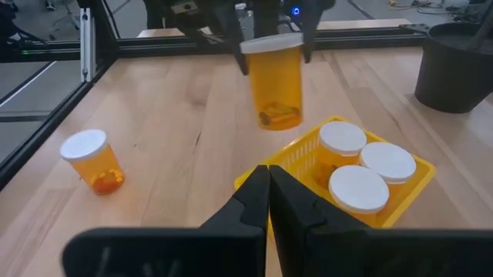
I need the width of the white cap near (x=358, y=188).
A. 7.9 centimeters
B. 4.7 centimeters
B.
